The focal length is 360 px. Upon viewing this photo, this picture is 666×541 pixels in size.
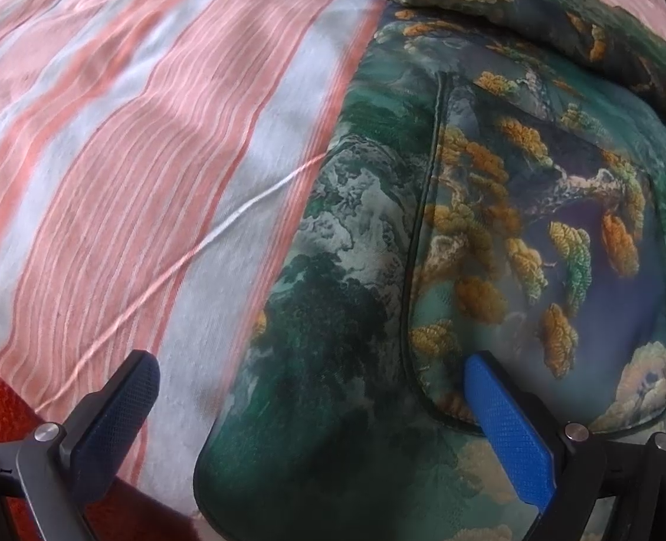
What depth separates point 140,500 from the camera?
0.106 meters

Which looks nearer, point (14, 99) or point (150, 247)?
point (150, 247)

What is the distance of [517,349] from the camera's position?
0.342 ft

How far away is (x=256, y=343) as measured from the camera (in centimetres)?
9.7

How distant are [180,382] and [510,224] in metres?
0.132

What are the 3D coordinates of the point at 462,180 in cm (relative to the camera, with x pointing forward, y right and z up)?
(12.4, 4.7, 3.2)

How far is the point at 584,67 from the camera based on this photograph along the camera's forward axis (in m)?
0.186

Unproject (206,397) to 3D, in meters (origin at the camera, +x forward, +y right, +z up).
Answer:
(0.118, -0.044, -0.045)

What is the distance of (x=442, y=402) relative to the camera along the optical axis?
3.80 inches

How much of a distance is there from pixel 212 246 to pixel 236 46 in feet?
0.428

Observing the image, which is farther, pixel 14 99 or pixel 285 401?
pixel 14 99

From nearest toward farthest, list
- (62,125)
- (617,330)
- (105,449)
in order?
(105,449) → (617,330) → (62,125)

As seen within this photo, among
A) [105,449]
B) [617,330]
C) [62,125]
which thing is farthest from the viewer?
[62,125]

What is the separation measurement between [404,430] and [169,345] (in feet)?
0.279

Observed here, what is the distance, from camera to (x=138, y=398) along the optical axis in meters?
0.090

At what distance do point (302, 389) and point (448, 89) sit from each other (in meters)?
0.136

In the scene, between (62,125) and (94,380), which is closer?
(94,380)

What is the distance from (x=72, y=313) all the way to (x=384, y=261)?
123 millimetres

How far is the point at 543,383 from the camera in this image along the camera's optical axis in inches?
3.95

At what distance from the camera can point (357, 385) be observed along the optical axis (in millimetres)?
93

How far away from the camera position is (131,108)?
15.9 cm

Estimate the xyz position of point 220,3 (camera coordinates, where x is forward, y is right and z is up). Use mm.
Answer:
(201, -78, 191)

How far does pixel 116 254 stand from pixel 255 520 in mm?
111
